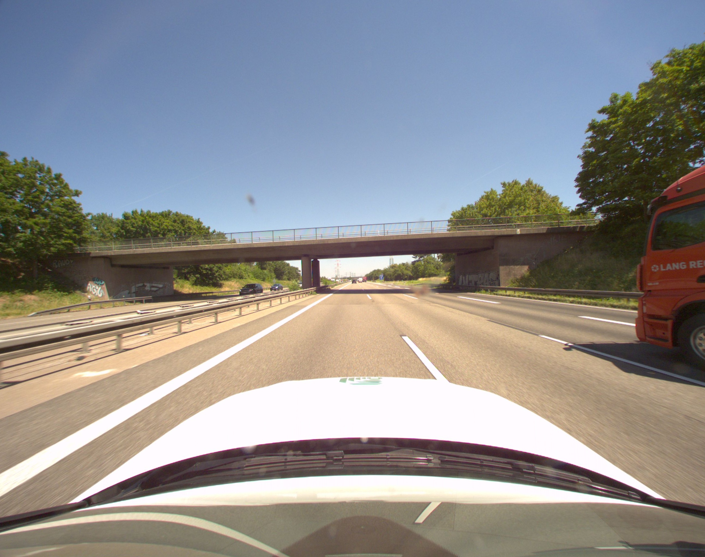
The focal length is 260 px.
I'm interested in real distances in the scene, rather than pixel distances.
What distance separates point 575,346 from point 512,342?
1236mm

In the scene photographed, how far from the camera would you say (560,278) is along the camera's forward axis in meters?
21.2

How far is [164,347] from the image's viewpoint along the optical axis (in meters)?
6.21

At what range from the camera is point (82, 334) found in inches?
196

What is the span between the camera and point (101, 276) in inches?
1276

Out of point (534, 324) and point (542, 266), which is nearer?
point (534, 324)

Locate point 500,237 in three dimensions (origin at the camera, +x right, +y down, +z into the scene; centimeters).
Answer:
(1491, -410, 2759)

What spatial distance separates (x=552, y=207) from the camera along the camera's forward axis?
3988cm

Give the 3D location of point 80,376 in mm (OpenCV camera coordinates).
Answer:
(-4550, 1607, 4338)

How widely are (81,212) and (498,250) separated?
48186 millimetres

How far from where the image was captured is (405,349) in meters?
5.87

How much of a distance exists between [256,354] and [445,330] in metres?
5.32

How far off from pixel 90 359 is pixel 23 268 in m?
40.4

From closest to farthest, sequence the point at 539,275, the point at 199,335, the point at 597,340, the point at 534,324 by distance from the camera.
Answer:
the point at 597,340
the point at 199,335
the point at 534,324
the point at 539,275

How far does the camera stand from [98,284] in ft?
106

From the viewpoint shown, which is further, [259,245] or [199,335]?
[259,245]

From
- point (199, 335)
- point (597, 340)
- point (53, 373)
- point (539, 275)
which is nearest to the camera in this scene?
point (53, 373)

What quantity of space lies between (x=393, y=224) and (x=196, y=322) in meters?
21.9

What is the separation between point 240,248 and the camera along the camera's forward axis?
29.9 meters

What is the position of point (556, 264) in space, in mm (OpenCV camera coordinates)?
(18337, -1108, 24264)

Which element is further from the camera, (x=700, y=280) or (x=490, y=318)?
(x=490, y=318)

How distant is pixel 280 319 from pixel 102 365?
5.87m

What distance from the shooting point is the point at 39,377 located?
4283 mm
